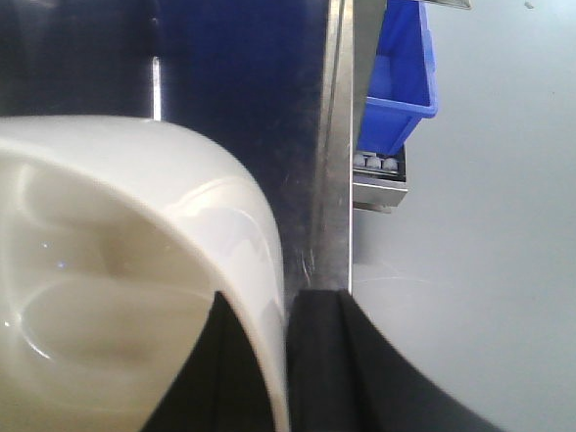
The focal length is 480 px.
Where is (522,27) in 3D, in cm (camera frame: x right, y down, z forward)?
(81.5, -65.6, 168.8)

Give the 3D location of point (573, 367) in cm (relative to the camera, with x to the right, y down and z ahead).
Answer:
(62.8, 33.4, 110.5)

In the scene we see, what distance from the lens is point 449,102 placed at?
1.485 m

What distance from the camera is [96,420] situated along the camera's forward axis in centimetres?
15.3

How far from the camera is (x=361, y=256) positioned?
1211 mm

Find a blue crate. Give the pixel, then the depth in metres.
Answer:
[399, 63], 1.176 metres

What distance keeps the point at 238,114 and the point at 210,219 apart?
0.304 meters

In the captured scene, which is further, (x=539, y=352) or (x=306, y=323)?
(x=539, y=352)

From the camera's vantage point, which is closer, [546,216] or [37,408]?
[37,408]

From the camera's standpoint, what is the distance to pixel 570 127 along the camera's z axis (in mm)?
1458

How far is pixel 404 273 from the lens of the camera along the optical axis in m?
1.192

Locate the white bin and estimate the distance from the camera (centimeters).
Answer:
(116, 269), 16.6 centimeters

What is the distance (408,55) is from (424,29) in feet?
0.214

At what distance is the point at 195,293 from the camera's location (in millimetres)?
164

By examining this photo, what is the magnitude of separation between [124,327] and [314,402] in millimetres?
99

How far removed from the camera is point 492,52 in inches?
63.60

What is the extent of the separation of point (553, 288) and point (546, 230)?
159 mm

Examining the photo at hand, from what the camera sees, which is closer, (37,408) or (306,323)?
(306,323)

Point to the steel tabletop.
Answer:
(335, 170)

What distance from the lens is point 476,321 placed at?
1141 mm
